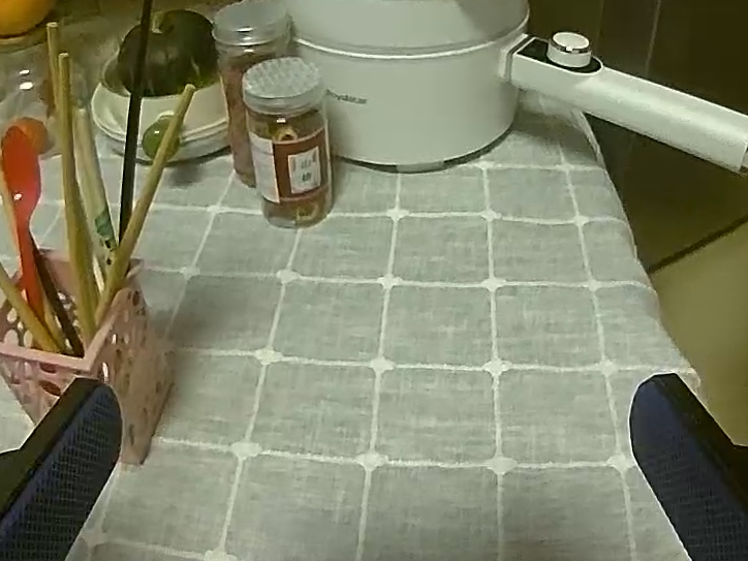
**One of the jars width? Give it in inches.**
about 2 inches

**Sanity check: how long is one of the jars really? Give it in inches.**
about 5 inches

